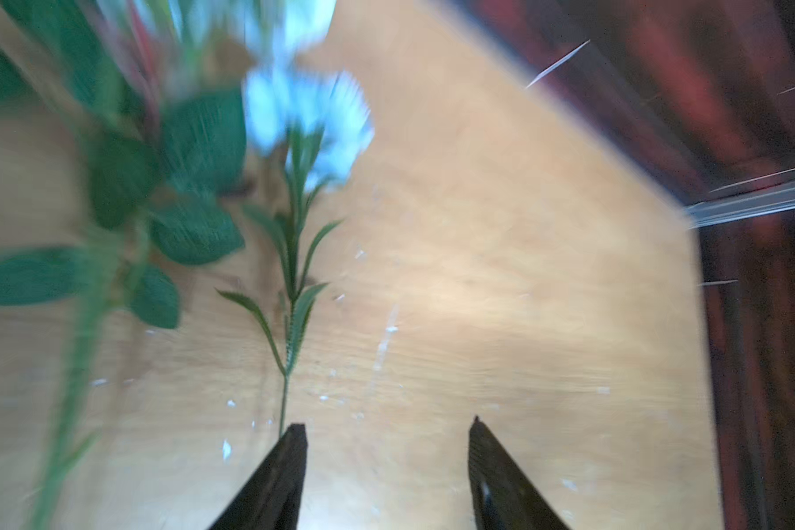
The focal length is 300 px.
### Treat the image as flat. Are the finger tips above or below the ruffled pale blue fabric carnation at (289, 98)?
Below.

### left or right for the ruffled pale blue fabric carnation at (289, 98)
Left.

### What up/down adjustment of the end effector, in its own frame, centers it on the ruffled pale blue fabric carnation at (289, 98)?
Up: 9.2 cm.

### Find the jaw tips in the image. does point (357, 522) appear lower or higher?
Lower.

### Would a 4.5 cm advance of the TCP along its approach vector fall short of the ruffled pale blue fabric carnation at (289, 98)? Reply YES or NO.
YES.

